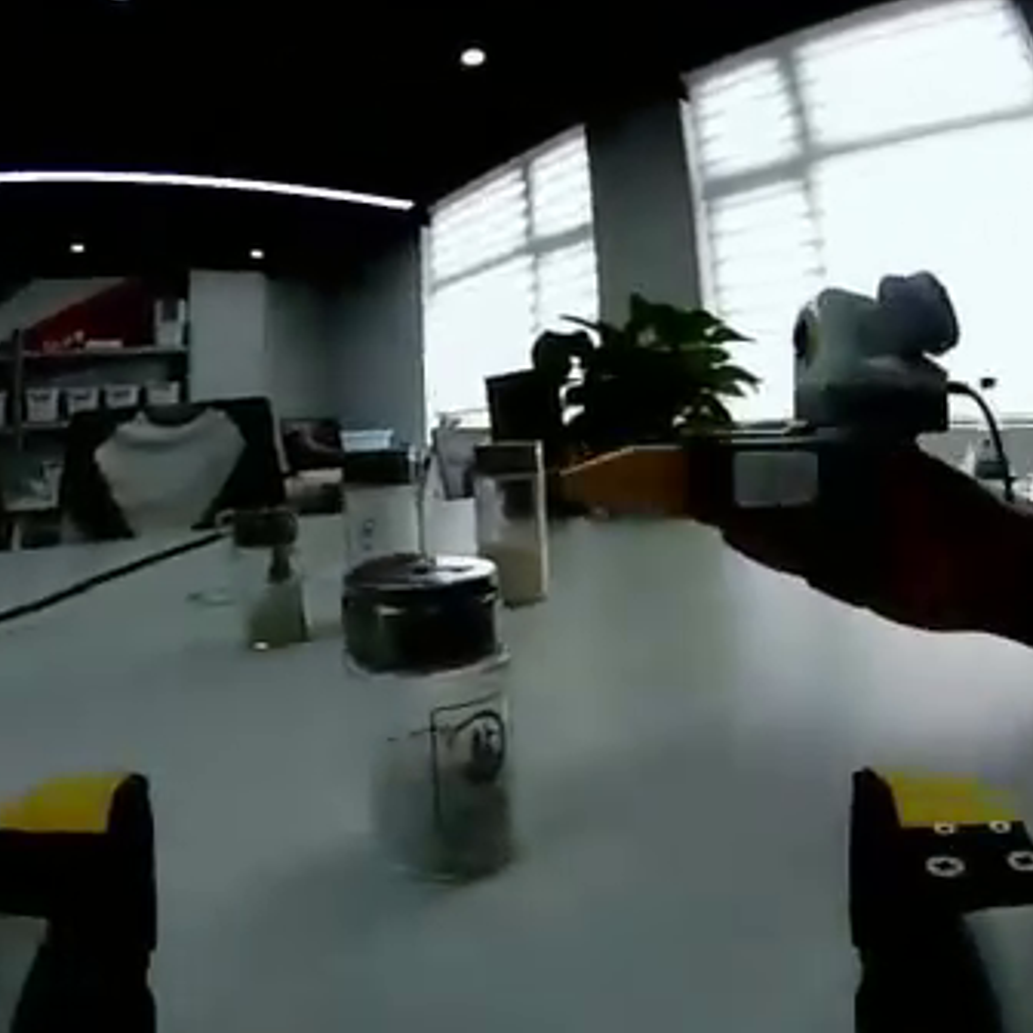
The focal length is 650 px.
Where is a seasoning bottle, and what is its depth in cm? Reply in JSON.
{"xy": [419, 616], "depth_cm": 15.3}
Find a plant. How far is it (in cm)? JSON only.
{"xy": [641, 379], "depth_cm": 102.1}
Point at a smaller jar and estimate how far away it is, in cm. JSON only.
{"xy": [508, 478], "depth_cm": 46.9}
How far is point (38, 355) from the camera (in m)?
3.855
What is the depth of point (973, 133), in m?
1.626
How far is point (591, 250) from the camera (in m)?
3.224
